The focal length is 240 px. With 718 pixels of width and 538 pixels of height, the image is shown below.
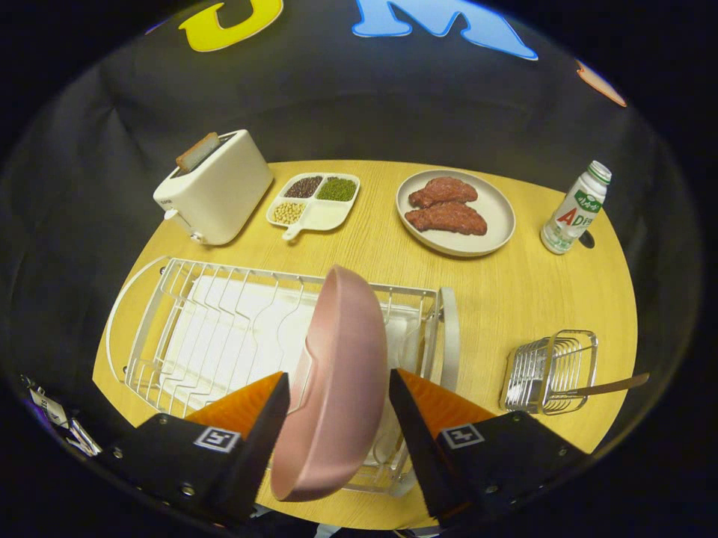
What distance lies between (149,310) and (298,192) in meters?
0.358

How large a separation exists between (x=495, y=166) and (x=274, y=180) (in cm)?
50.6

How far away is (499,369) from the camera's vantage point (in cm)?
24.4

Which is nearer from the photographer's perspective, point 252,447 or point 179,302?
point 252,447

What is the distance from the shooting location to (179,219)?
1.071ft

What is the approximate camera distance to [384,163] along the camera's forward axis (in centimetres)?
49.3

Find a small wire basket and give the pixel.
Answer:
[552, 370]

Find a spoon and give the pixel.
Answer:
(607,386)

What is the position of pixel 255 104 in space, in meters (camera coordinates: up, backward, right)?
(0.434, -0.393, -0.222)

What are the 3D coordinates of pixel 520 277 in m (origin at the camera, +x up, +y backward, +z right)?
(-0.012, -0.310, 0.242)

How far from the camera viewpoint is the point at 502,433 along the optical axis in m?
0.056

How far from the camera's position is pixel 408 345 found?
0.268 metres

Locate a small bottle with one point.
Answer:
(575, 208)

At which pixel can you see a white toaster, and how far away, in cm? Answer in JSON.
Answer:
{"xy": [215, 187], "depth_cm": 32.7}

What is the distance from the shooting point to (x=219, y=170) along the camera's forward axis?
32.5cm

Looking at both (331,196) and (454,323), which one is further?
(331,196)

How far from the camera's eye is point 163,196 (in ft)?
0.921

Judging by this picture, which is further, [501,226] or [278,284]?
[501,226]

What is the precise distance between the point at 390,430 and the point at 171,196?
0.471 meters

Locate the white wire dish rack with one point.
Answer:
(193,329)

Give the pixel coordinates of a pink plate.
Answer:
(335, 388)

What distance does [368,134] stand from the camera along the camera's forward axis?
1.507 feet

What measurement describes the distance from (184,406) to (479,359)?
42.5 centimetres
